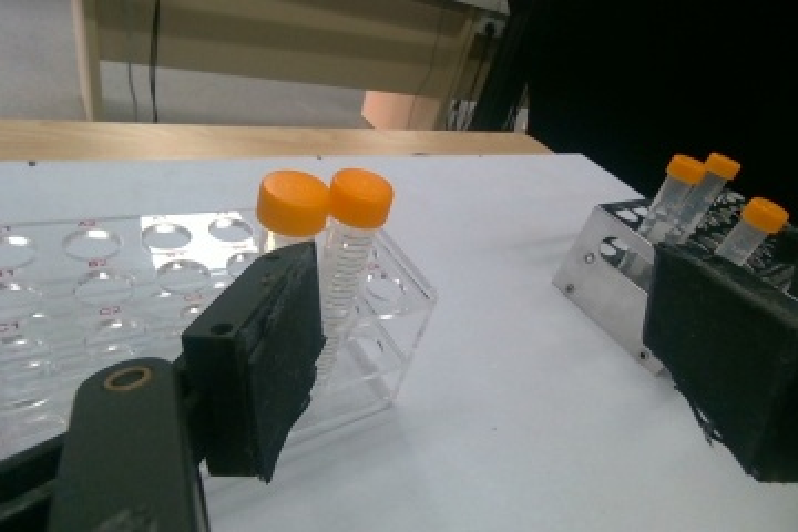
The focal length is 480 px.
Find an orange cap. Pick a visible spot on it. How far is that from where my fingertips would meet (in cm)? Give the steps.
Where the fingertips would meet: pixel (476, 274), depth ≈ 11.2 cm
Orange cap: pixel (291, 211), depth ≈ 13.7 cm
Ahead = object depth − fingertip depth = 13.7 − 11.2 = 2.5 cm
Right of the fingertips ≈ -5.0 cm
Down from the fingertips ≈ -1.7 cm
Distance = √(ahead² + right² + down²) = √(2.5² + (-5.0)² + (-1.7)²) = 5.8 cm
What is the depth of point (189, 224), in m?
0.19
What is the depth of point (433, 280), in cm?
33.6
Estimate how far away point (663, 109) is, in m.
1.15
